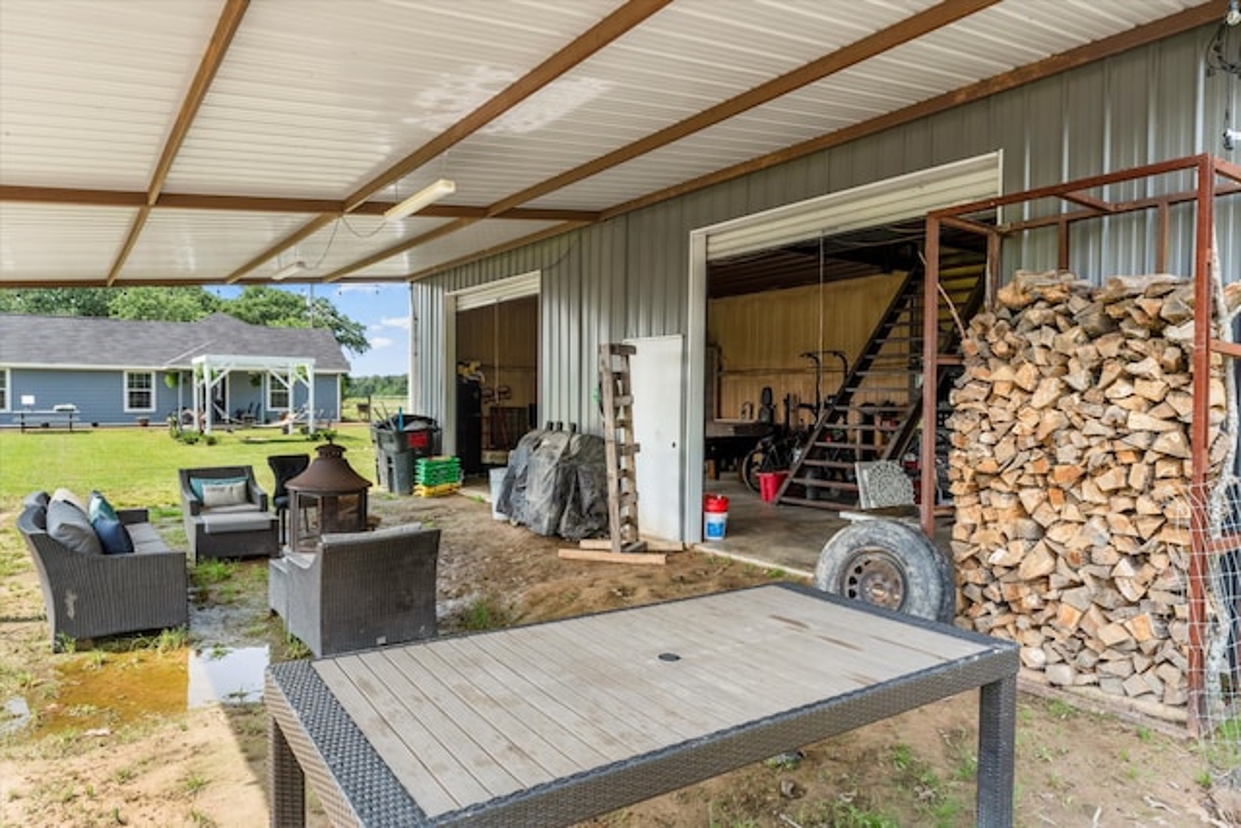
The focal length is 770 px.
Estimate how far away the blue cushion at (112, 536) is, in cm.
489.3
